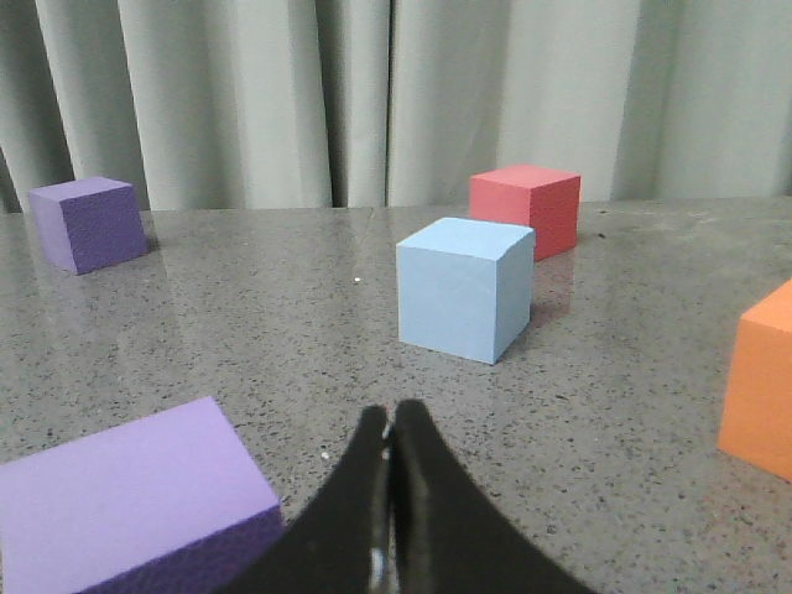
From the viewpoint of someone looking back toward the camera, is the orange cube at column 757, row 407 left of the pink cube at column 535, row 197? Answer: yes
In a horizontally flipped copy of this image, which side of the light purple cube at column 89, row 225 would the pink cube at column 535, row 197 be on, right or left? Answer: left
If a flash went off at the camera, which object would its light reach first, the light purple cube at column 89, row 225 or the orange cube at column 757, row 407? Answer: the orange cube
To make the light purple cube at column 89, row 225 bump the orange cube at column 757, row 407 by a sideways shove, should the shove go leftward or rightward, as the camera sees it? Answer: rightward
